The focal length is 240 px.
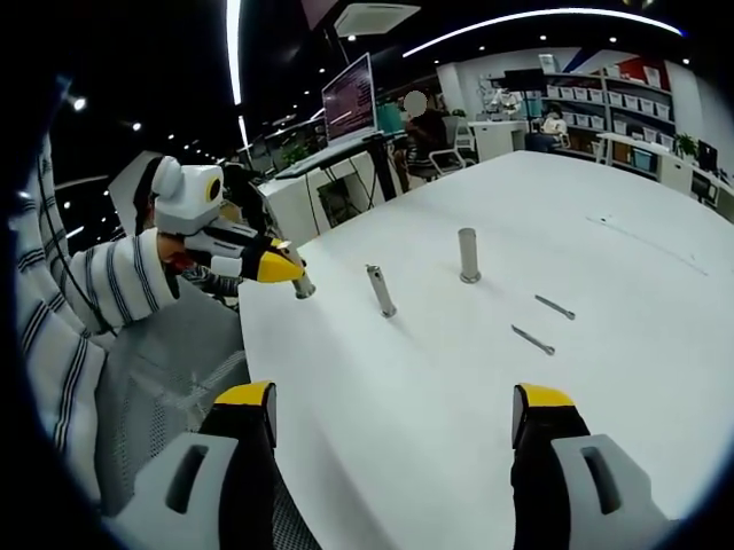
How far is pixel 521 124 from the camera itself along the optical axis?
2601mm

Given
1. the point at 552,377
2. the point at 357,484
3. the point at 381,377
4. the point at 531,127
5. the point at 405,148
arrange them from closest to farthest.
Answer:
the point at 357,484
the point at 552,377
the point at 381,377
the point at 405,148
the point at 531,127

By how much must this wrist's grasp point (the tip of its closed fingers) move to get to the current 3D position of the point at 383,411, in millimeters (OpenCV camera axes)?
(-4, 49, 59)

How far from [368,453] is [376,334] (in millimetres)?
131

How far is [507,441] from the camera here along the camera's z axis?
5.21 inches

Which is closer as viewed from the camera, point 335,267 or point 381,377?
point 381,377

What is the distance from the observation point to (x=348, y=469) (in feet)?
0.482

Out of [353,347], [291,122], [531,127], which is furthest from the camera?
[291,122]

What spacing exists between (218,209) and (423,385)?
0.287 metres

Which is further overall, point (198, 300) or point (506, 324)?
point (198, 300)

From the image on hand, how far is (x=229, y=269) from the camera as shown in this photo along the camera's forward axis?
0.654 feet

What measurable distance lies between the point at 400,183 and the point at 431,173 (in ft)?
1.213

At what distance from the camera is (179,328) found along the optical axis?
0.261 meters

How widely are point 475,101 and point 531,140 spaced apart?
2.560 meters

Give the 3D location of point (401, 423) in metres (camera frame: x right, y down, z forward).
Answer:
(0.015, 0.115, 0.172)

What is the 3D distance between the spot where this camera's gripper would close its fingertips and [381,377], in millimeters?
93

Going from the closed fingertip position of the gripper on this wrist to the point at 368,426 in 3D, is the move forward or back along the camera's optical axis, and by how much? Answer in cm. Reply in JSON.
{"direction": "forward", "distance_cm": 5.0}

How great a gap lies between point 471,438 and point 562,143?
14.263 feet

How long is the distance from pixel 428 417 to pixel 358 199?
86.06 inches

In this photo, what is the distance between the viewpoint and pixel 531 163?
2.150 feet

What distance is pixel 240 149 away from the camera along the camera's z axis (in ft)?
12.748

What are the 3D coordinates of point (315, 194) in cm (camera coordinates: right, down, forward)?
(-55.9, -71.9, 187.2)

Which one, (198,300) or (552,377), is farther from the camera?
(198,300)

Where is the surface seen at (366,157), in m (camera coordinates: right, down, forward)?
(-0.142, -1.020, 1.827)

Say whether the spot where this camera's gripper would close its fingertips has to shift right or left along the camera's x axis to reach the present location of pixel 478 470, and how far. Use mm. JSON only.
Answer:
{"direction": "right", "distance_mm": 63}

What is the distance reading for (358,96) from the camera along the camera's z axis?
52.3cm

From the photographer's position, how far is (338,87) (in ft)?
1.911
